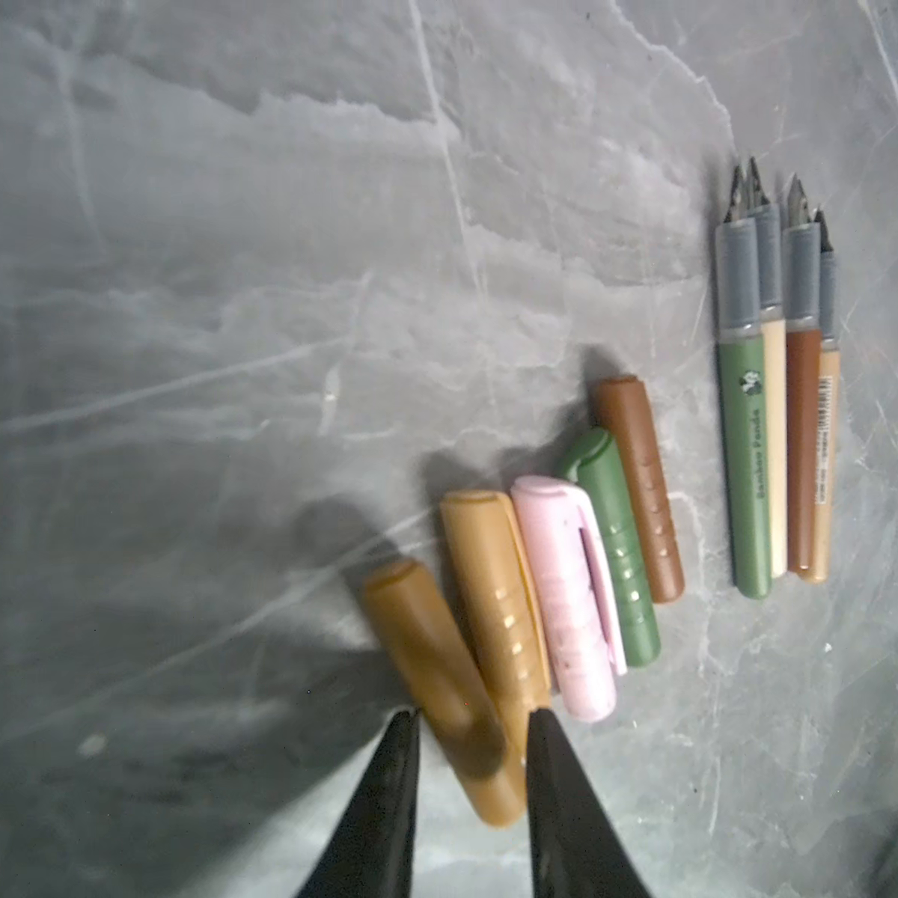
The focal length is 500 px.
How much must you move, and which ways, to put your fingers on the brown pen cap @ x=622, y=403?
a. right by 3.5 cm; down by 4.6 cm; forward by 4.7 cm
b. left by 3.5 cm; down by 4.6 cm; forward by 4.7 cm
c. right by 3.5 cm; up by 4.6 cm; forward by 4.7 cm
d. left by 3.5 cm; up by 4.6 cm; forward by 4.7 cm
c.
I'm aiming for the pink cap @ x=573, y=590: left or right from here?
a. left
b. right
b.
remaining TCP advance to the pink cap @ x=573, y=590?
2.5 cm
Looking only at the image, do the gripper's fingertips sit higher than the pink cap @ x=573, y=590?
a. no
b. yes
a.
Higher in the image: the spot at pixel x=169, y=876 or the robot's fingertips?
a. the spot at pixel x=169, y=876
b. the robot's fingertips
b.
